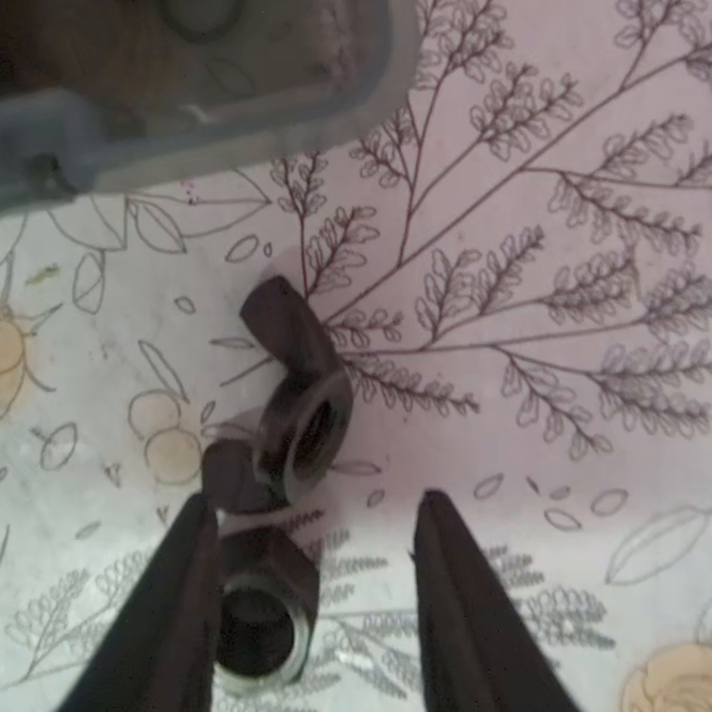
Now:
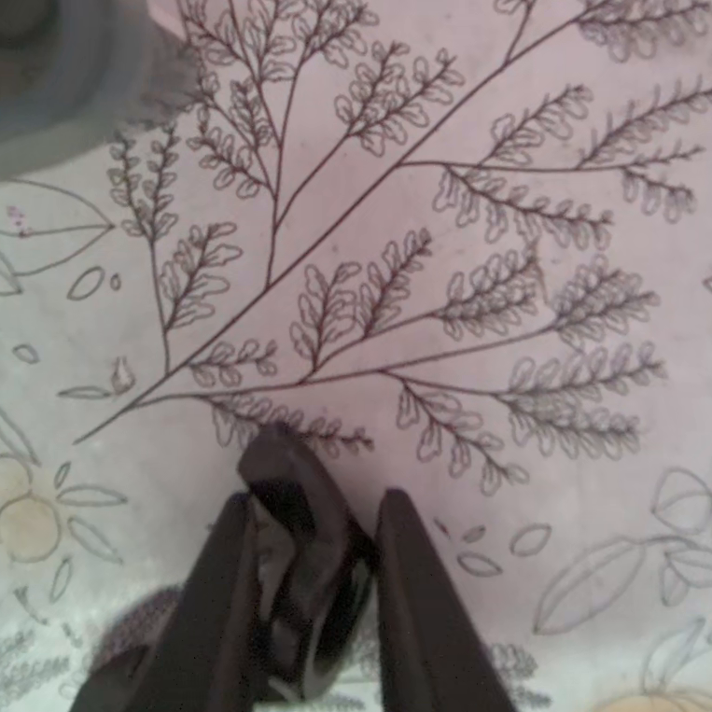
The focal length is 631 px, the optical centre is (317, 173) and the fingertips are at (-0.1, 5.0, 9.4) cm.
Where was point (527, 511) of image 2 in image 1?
[608, 477]
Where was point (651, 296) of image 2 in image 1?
out of view
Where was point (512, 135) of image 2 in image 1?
[621, 152]
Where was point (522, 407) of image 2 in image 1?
[611, 387]
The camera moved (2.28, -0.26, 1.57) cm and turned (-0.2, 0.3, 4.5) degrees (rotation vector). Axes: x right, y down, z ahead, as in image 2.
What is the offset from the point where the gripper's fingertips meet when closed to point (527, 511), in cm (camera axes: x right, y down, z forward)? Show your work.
Same point in image 1: (608, 477)
Lens distortion: small
With the camera's turn undone = (608, 477) rotated by (0.2, -0.3, -4.5) degrees = (626, 450)
Disparity in x = 626 - 527 = 99 px
Pixels from centre = 626 - 317 = 309 px
Depth = (focal length × move right - pixels from centre × move ahead) / disparity = (631 × 2.28 - 309 × 1.57) / 99 = (1438.68 - 485.13) / 99 = 953.55 / 99 = 9.6 cm
Right of the camera ≈ 3.2 cm
Down from the camera ≈ 4.9 cm
Offset = (right, down, depth) - fingertips = (3.2, 4.9, 9.6) - (-0.1, 5.0, 9.4) = (3.3, -0.1, 0.2) cm
If I closed now, would that point be between the fingertips? maybe
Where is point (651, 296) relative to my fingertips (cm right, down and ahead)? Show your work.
Same point in image 1: out of view, so can't triangulate
Depth ≈ 9.5 cm
Right of the camera ≈ 5.1 cm
Down from the camera ≈ 1.7 cm
Offset = (right, down, depth) - fingertips = (5.1, 1.7, 9.5) - (-0.1, 5.0, 9.4) = (5.2, -3.3, 0.1) cm
If I closed now, would that point be between the fingertips? no
